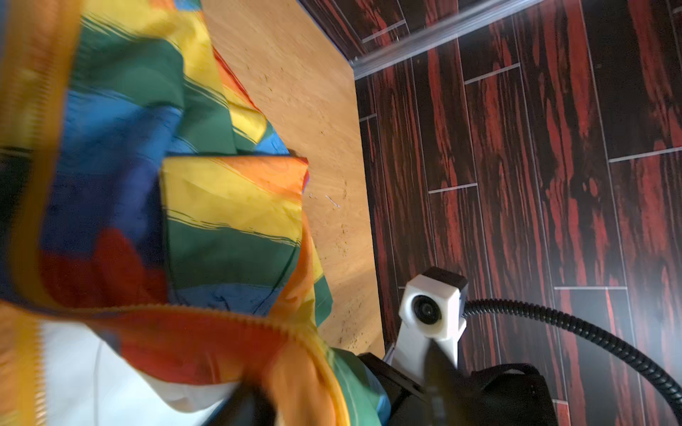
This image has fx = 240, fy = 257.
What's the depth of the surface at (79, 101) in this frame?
~15.6cm

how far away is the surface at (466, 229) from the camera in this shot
~57.1cm

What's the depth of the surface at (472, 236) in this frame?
~56.5cm

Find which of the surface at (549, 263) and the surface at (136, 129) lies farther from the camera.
The surface at (549, 263)

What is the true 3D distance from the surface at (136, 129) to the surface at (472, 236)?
~60.0cm

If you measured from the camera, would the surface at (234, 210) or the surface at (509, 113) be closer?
The surface at (234, 210)

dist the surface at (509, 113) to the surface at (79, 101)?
~66.3cm

